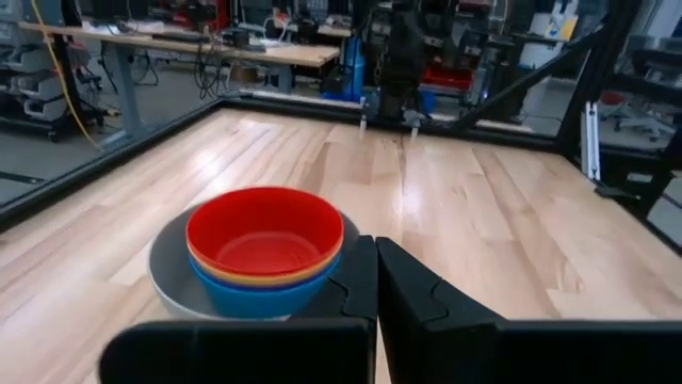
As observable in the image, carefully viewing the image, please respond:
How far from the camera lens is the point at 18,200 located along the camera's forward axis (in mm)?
358

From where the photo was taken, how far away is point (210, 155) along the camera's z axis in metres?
0.536

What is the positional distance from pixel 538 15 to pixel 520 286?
4.237 meters

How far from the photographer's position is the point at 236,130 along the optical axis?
643 millimetres

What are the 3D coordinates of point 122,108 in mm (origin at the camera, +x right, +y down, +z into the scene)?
(-1714, -672, 2641)

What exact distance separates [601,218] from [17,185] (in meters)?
2.623

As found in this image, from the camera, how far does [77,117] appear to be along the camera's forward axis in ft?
7.973

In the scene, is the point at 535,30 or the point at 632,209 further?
the point at 535,30

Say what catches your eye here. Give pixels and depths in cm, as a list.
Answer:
- grey bowl (171,280): 26.0 cm

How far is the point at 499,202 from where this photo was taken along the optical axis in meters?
0.500

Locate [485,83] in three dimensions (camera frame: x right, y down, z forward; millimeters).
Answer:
(1603, -1264, 3891)

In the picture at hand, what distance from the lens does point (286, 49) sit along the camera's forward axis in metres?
2.473

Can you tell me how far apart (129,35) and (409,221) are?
248.8 cm

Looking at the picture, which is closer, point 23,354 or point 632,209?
point 23,354

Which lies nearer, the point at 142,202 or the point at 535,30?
the point at 142,202

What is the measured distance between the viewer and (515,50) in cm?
367.4

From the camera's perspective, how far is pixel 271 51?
2308 millimetres

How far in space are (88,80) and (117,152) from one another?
10.127 feet
